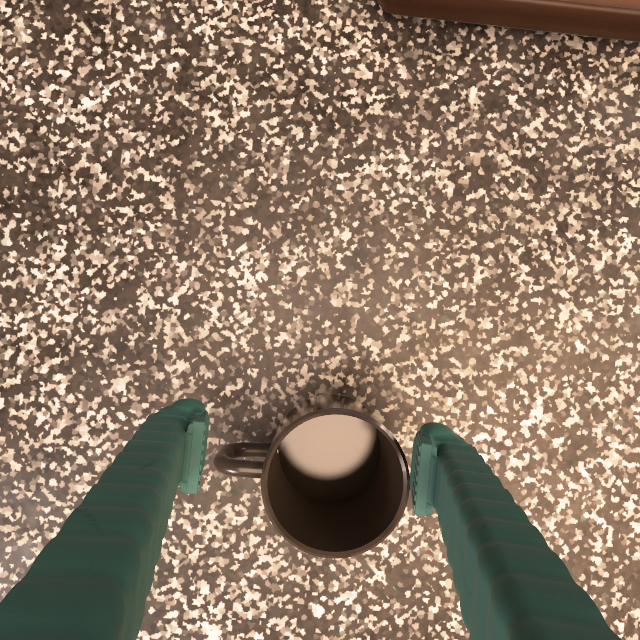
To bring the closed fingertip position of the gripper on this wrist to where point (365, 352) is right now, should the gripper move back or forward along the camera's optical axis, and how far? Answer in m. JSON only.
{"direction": "forward", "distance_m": 0.105}

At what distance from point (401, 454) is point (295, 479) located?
0.116 meters

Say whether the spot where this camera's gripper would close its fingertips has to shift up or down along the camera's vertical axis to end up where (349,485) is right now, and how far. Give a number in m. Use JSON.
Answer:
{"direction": "down", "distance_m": 0.052}

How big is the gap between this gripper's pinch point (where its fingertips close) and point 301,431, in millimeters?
97

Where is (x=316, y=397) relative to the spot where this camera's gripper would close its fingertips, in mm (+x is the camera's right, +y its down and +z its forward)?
(3, -19, 86)

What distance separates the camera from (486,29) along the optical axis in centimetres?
40.7

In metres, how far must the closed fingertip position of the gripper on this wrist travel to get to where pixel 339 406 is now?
0.037

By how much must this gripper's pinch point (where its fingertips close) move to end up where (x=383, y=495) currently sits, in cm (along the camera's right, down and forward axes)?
(5.0, 4.4, 5.2)

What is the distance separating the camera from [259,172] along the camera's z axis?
0.400 metres

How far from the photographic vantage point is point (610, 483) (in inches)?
15.72

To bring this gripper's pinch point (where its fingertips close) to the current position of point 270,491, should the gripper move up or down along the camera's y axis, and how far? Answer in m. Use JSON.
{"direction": "down", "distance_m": 0.031}

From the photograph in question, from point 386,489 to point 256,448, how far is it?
0.099 m

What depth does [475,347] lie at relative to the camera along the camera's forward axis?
0.400 m

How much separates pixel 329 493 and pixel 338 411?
0.378 feet

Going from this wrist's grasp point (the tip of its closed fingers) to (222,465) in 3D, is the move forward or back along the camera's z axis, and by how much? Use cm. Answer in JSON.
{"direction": "forward", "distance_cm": 2.5}

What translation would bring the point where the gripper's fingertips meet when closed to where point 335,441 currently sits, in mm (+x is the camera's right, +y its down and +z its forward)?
(18, 17, 97)

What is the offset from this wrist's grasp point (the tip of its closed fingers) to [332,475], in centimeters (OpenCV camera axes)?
(1.6, 4.4, 9.6)

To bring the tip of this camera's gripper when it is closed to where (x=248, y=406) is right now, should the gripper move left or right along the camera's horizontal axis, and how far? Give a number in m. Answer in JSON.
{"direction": "left", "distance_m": 0.051}

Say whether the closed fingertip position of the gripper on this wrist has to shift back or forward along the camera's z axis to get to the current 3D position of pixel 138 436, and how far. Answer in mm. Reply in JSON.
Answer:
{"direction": "back", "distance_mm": 71}

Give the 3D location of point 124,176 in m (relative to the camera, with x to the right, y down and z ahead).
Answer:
(-0.157, -0.115, 0.397)
